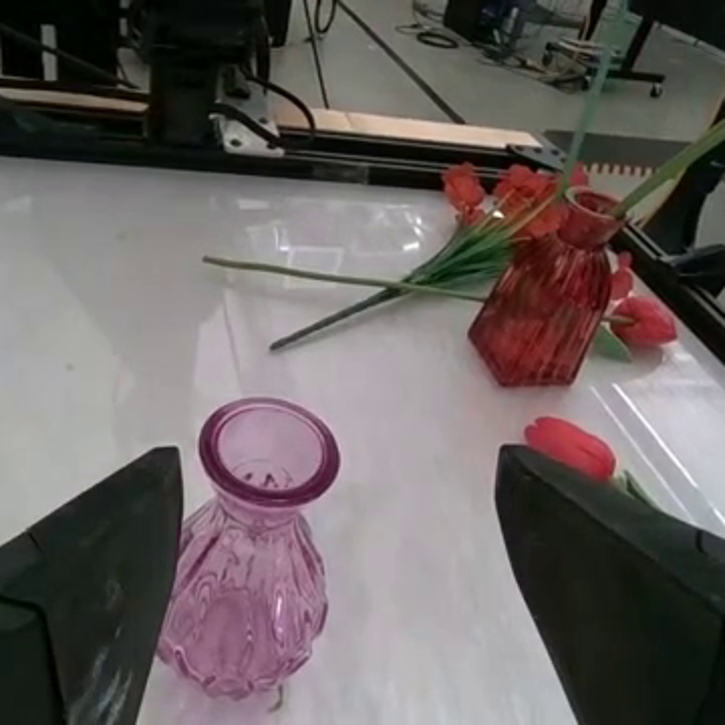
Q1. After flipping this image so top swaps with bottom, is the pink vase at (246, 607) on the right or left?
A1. left

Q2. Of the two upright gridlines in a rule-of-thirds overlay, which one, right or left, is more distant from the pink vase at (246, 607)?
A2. right

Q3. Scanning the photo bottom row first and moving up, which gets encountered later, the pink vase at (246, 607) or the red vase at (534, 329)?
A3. the red vase

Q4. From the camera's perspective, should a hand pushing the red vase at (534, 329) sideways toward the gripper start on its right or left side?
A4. right

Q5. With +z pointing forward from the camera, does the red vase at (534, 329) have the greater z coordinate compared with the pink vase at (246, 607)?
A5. yes

